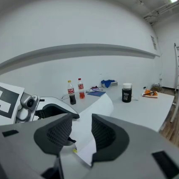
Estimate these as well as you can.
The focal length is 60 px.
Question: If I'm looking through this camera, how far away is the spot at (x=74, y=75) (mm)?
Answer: About 1034 mm from the camera.

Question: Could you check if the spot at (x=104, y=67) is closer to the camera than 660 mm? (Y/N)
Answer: N.

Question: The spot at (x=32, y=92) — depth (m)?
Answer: It's about 0.838 m away.

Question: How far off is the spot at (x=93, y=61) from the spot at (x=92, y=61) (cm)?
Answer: It's about 1.2 cm.

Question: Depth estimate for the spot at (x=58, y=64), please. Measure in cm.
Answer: Depth: 90.9 cm.

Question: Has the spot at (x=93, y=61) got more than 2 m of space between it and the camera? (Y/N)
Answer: N.

